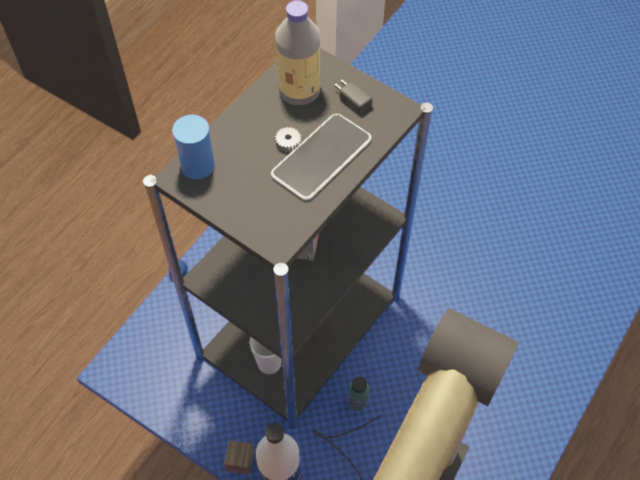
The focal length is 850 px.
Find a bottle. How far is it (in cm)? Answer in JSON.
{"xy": [298, 56], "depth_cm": 124.4}
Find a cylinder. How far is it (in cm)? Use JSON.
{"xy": [194, 146], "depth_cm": 119.6}
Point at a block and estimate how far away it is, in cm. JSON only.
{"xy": [239, 457], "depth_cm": 164.0}
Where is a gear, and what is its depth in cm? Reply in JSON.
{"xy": [288, 139], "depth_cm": 129.9}
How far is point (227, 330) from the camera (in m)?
1.81
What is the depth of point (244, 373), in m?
1.76
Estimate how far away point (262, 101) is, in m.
1.34
